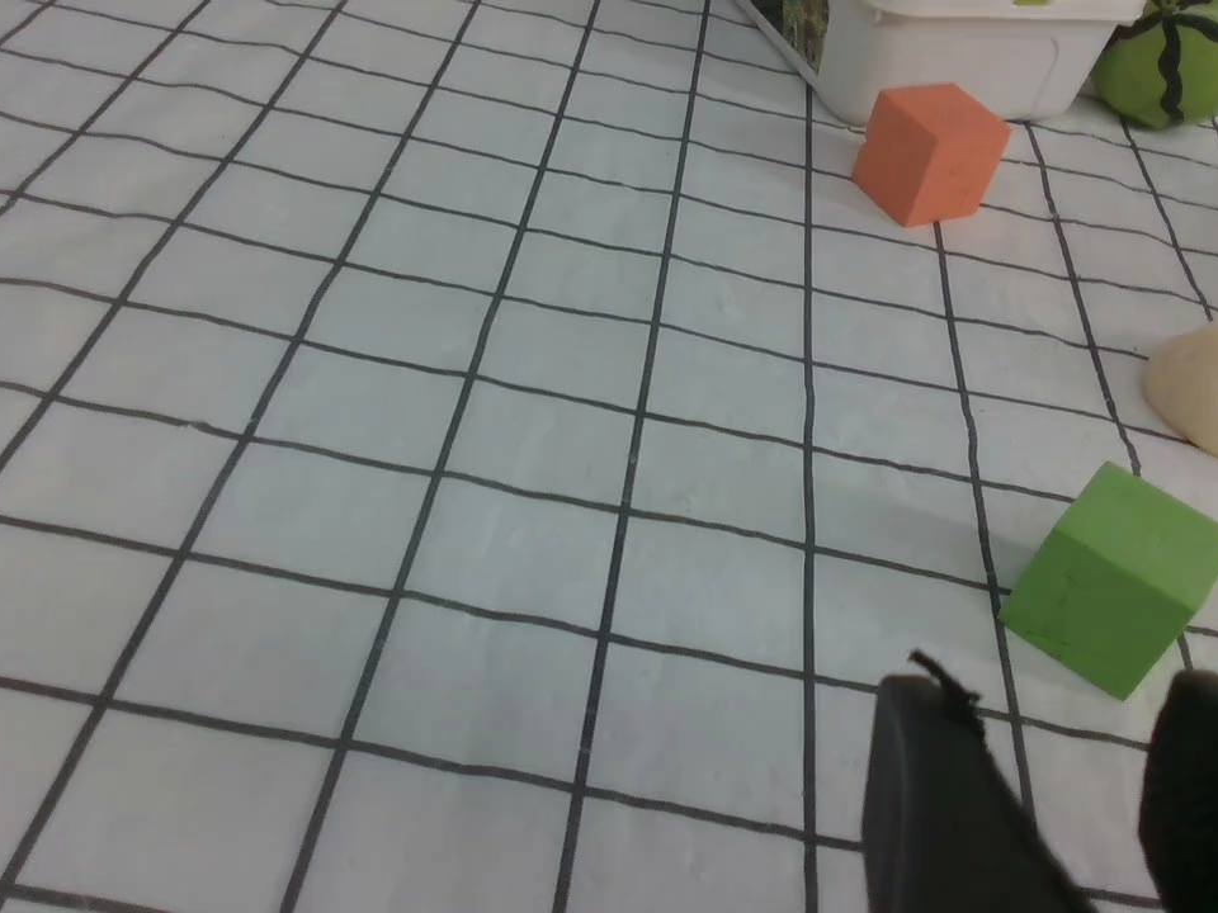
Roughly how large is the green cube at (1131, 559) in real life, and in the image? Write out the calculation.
Actual size ≈ 4.7 cm
Endpoints: (1064, 663), (1172, 497)
Apparent size = √((1172 - 1064)² + (663 - 497)²) = 198 px
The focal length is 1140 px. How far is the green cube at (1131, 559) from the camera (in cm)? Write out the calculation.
Depth = focal length · actual size / apparent size = 1140 · 4.7 / 198 = 27.1 cm
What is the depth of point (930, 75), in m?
0.467
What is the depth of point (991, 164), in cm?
42.5
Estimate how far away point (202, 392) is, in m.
0.303
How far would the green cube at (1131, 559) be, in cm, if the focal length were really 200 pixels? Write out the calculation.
Depth = focal length · actual size / apparent size = 200 · 4.7 / 198 = 4.7 cm
